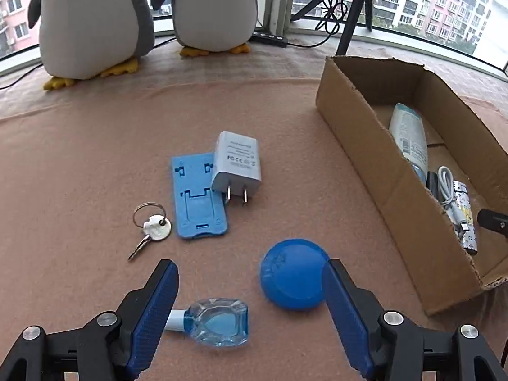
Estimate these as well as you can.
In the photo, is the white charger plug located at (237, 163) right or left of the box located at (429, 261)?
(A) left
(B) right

(A) left

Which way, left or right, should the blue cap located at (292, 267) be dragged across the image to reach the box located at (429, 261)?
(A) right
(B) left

(A) right

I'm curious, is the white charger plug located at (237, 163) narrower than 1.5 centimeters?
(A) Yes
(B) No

(B) No

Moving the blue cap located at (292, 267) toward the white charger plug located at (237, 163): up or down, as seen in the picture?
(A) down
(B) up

(B) up

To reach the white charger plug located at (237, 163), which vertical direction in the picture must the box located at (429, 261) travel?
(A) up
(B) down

(A) up

